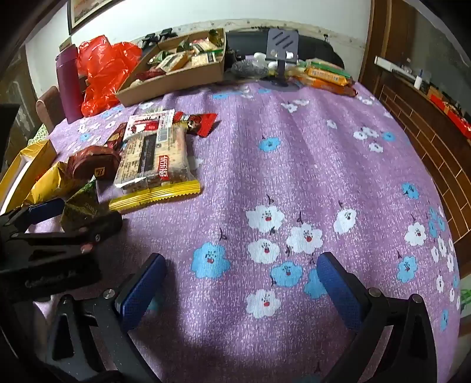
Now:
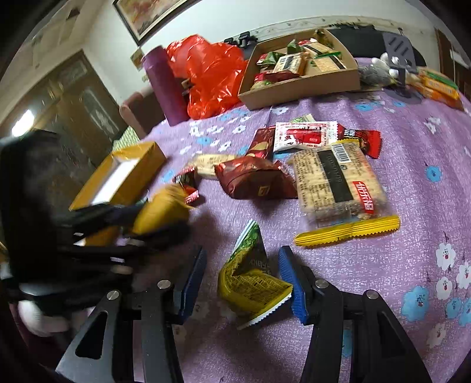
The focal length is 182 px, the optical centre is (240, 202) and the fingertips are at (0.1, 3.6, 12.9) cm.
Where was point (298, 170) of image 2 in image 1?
[124, 152]
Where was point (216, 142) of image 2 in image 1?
[92, 137]
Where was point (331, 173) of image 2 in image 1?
[146, 151]
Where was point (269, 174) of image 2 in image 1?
[103, 158]
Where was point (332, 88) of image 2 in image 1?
[194, 81]
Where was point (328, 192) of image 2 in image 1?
[136, 166]
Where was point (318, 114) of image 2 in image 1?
[174, 106]
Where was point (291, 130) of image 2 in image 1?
[136, 121]
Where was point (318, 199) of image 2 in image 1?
[126, 172]
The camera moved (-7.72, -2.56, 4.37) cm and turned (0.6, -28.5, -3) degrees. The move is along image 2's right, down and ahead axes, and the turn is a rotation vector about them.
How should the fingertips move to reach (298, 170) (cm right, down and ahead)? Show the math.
Same point in image 1: (124, 152)
Lens distortion: too large to triangulate
Depth by eye ~ 14.6 cm
Right of the camera ~ 4.9 cm
Down from the camera ~ -2.7 cm
From the fingertips = (right, down, depth) - fingertips = (4.9, -2.7, 14.6) - (0.1, 3.6, 12.9) = (4.8, -6.3, 1.7) cm
Between the fingers? no
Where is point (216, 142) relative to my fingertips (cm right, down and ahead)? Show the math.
Same point in image 1: (92, 137)
Lens distortion: too large to triangulate
Depth by eye ~ 27.0 cm
Right of the camera ~ -3.6 cm
Down from the camera ~ -9.4 cm
From the fingertips = (right, down, depth) - fingertips = (-3.6, -9.4, 27.0) - (0.1, 3.6, 12.9) = (-3.7, -13.0, 14.1) cm
Between the fingers? no
